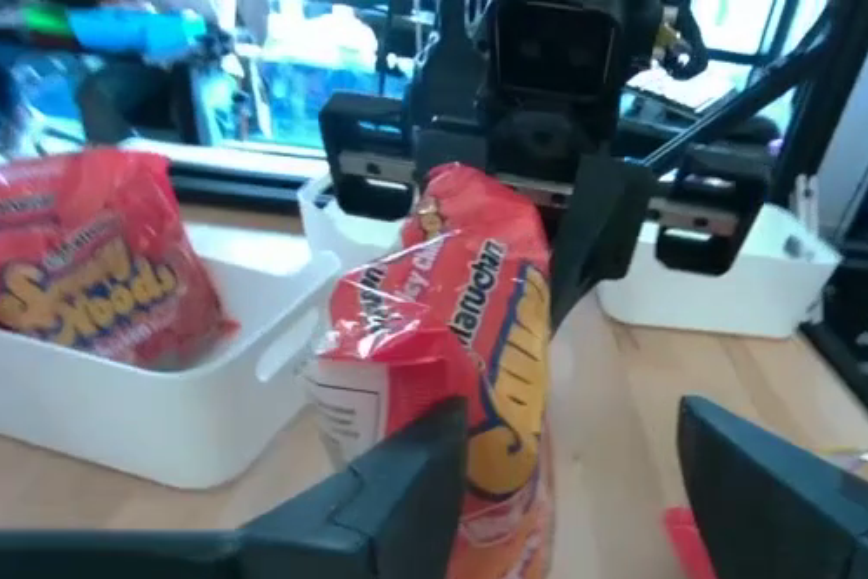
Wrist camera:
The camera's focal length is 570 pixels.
Is the x-value of the red Maruchan Spicy Chicken packet seen at (82, 275) larger than that of the orange-red Maruchan packet seen at (437, 312) in the image? no
Copying the photo's arrangement of the orange-red Maruchan packet seen at (437, 312) and the red Maruchan Spicy Chicken packet seen at (82, 275) onto a shelf, which side would the red Maruchan Spicy Chicken packet seen at (82, 275) occupy, left or right? left
